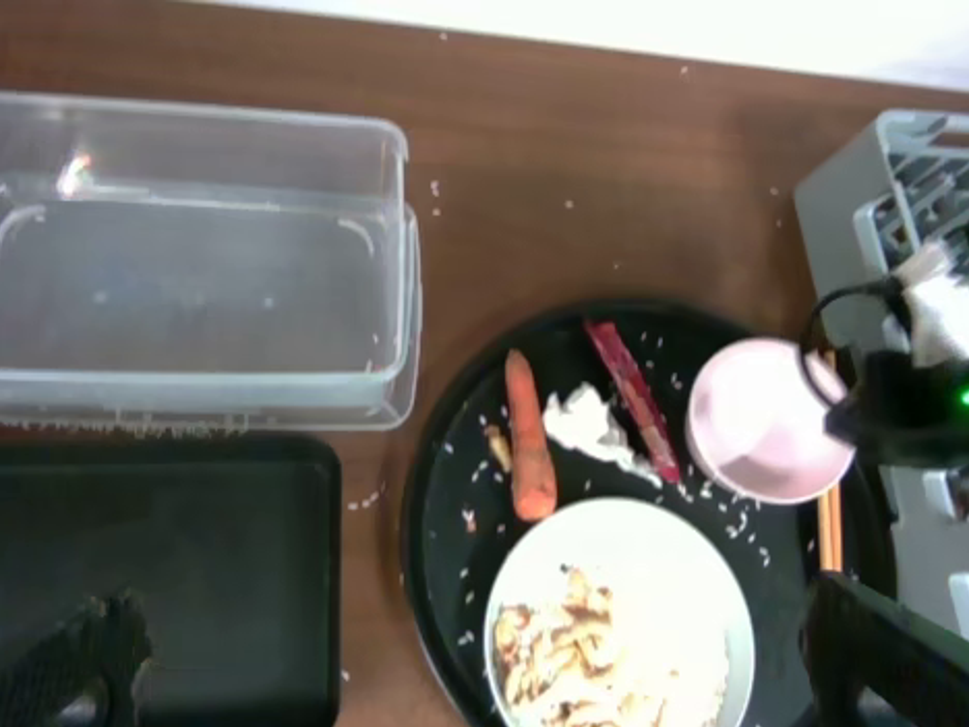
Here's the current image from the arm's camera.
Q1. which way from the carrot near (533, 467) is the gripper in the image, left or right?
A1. Left.

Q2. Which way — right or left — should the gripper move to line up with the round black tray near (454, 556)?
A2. Left.

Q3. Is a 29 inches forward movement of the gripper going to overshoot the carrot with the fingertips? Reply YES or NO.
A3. YES.

